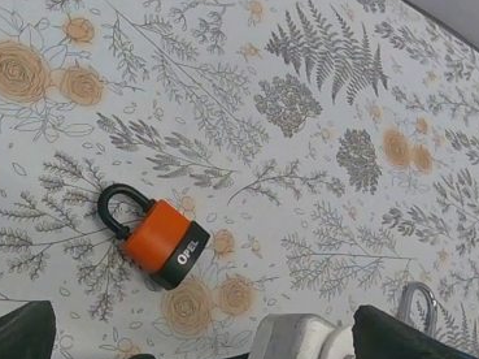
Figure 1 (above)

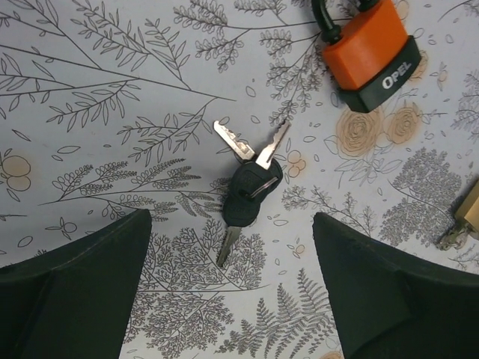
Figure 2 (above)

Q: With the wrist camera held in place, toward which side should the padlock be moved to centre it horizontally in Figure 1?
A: right
